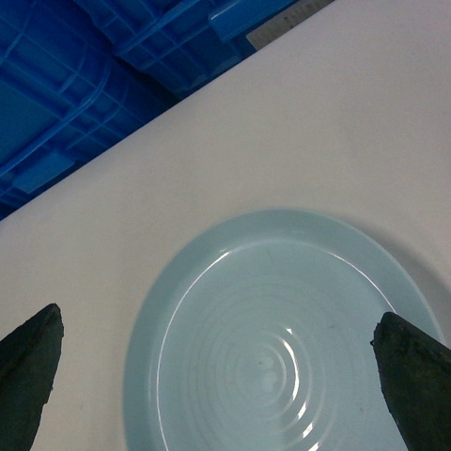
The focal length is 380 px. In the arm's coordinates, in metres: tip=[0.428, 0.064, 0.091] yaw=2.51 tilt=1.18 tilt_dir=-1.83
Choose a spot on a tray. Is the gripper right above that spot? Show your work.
Tray: at (282, 348)
Spot straight below the gripper: (362, 372)
Error right in the image ≈ -0.038 m
Error up in the image ≈ 0.015 m
Image right, in the arm's axes = (cos(yaw), sin(yaw)) = (cos(2.51), sin(2.51)) = (-0.807, 0.590)
Image up, in the arm's axes = (-sin(yaw), cos(yaw)) = (-0.590, -0.807)
Move = error right · image right + error up · image up = -0.038 · (-0.807, 0.590) + 0.015 · (-0.590, -0.807) = (0.022, -0.035) m
Target = tip + move = (0.428, 0.064) + (0.022, -0.035) = (0.450, 0.029) m
Length of the move = √(0.022² + (-0.035)²) = 0.041 m
Lined up (within 0.02 m)? 0.041 ≥ 0.02, so no
